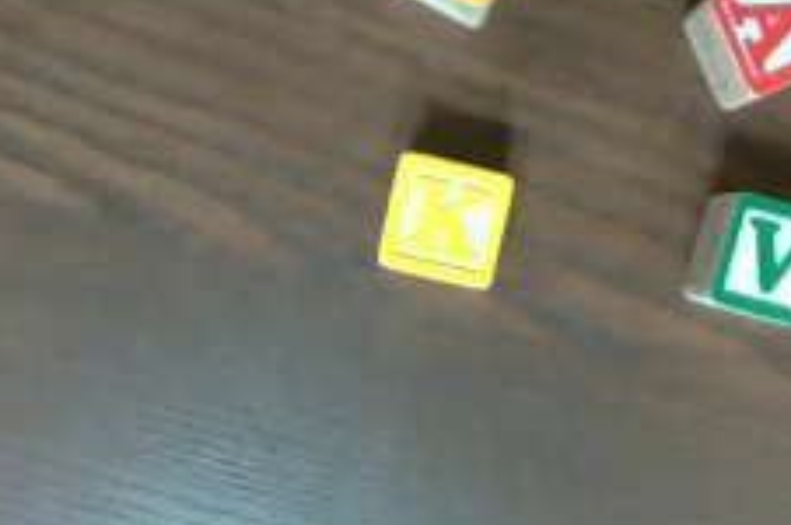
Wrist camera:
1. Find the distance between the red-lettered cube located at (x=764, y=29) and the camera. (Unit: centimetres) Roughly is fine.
29 centimetres.
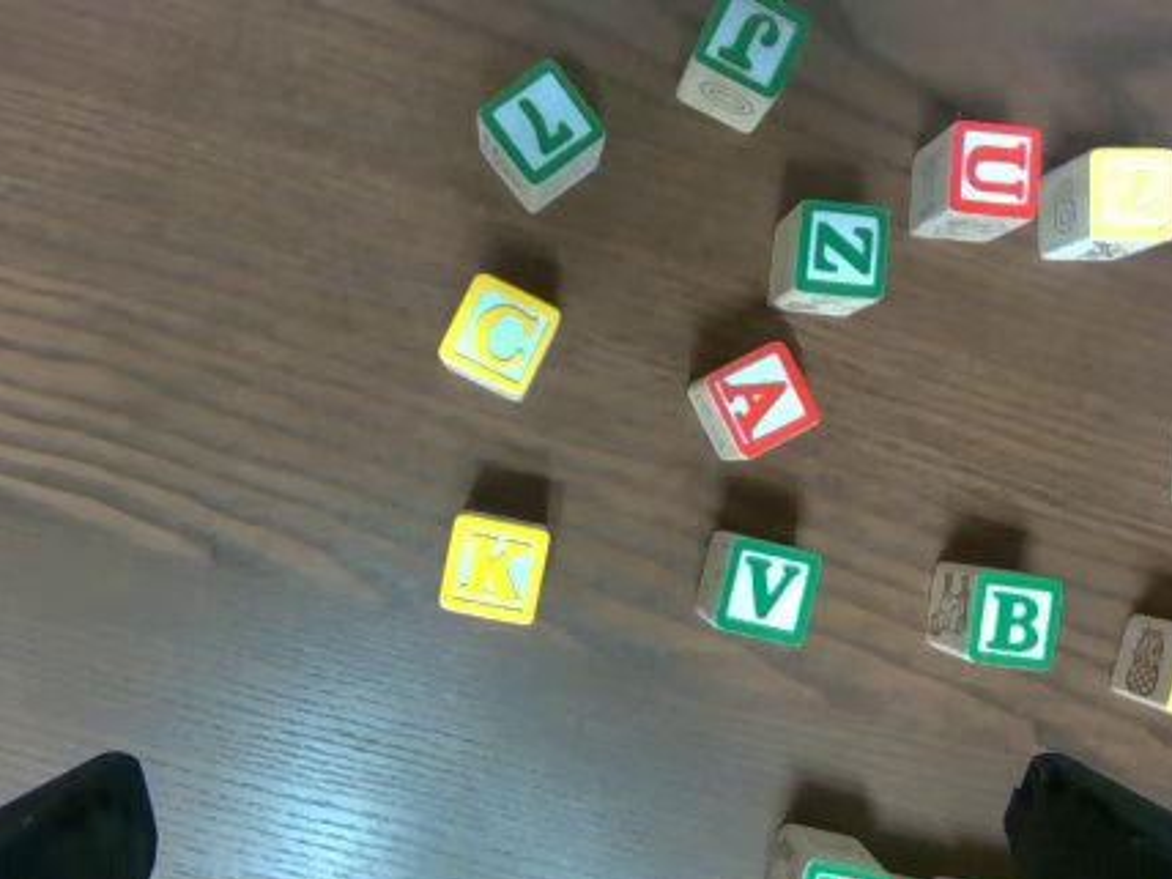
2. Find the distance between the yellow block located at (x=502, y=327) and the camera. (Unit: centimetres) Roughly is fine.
28 centimetres.
